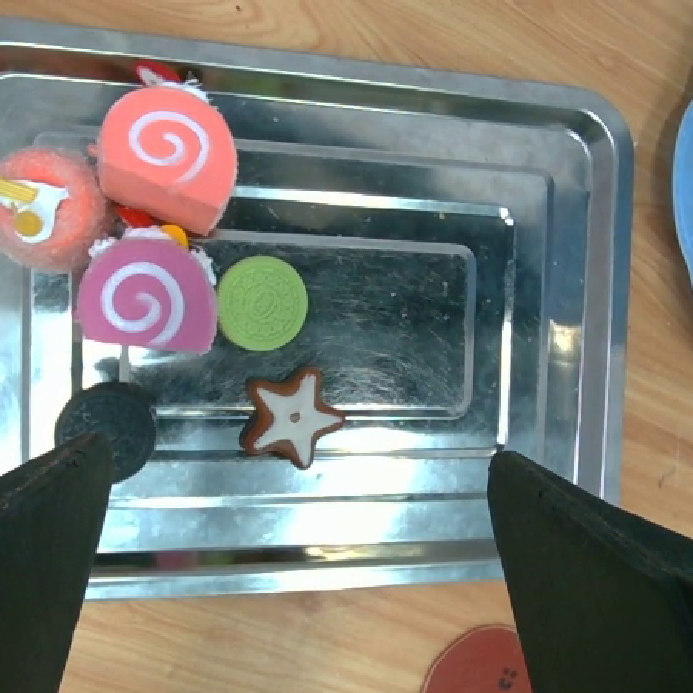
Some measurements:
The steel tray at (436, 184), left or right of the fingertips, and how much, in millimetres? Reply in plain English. Measured left/right from the fingertips, the steel tray at (436, 184) sits 66 mm right.
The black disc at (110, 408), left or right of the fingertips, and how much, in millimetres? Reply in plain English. Measured left/right from the fingertips, the black disc at (110, 408) sits 88 mm left.
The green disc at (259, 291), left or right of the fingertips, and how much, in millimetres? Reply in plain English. Measured left/right from the fingertips, the green disc at (259, 291) sits 22 mm left.
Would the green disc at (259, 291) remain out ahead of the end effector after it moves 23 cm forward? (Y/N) N
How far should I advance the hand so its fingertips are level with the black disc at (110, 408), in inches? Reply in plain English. In the gripper's forward direction, the gap from the tips to the black disc at (110, 408) measures 3.9 in.
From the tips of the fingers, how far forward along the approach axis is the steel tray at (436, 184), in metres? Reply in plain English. Moving straight along its axis, the tool tip reaches the level of the steel tray at (436, 184) after 0.215 m.
